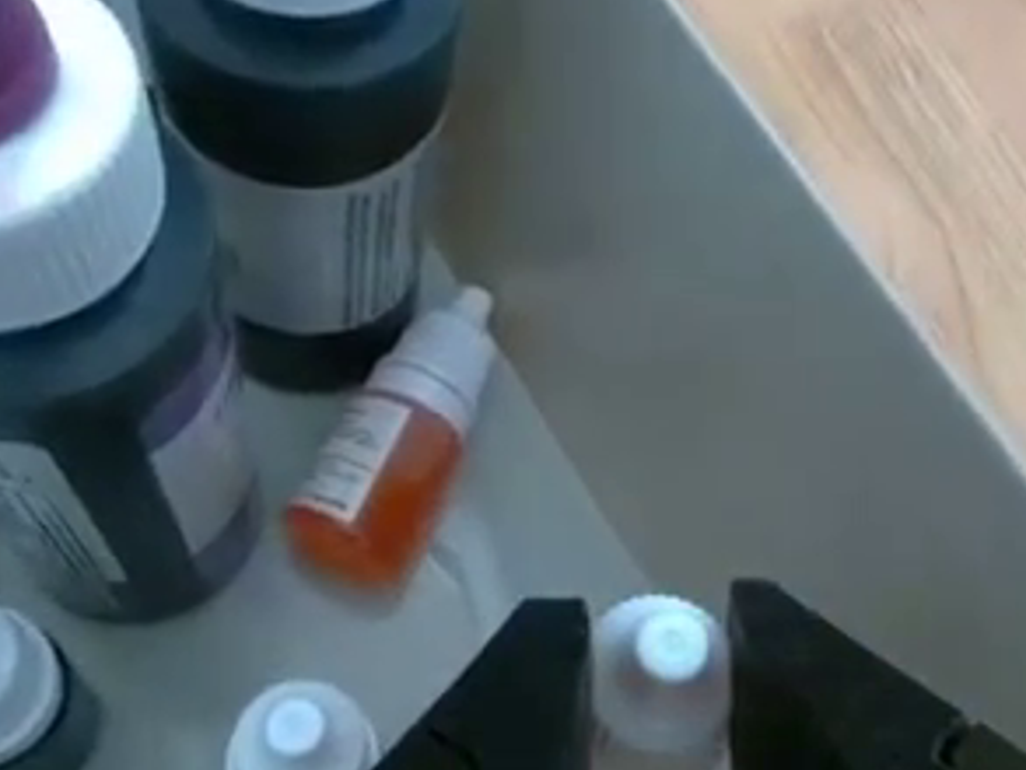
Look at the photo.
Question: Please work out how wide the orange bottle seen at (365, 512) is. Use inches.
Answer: 0.7 in

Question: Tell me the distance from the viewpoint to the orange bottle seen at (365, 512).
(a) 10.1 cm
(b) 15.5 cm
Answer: b

